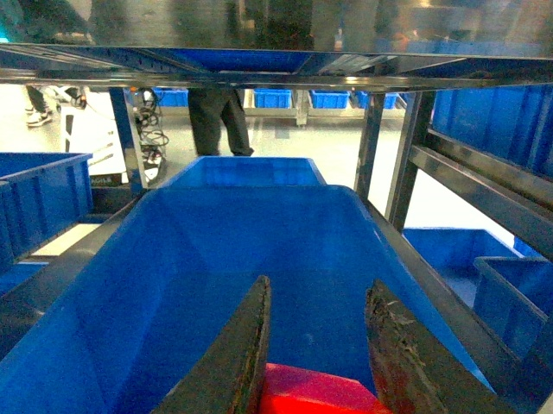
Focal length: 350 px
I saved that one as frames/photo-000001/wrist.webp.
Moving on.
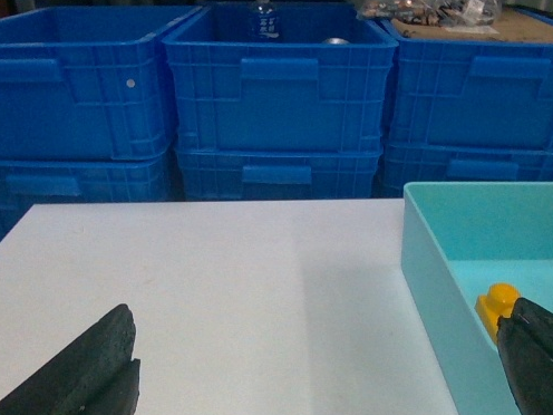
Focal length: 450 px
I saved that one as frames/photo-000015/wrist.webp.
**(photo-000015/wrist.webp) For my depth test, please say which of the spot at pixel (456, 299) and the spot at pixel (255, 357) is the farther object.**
The spot at pixel (255, 357).

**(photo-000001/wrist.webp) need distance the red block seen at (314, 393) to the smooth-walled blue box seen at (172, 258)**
Around 54.0 centimeters.

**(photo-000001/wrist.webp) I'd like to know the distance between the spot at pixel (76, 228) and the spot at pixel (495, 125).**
Around 107.9 centimeters.

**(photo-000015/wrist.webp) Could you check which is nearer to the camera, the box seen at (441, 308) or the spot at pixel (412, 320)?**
The box seen at (441, 308).

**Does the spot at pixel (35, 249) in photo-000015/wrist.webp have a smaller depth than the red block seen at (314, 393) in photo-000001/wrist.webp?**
No.

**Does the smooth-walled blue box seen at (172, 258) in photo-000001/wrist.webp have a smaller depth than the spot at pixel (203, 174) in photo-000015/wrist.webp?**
Yes.

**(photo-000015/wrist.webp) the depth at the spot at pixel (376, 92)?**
Around 62.4 centimeters.

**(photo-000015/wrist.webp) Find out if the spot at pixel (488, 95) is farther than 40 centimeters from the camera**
Yes.

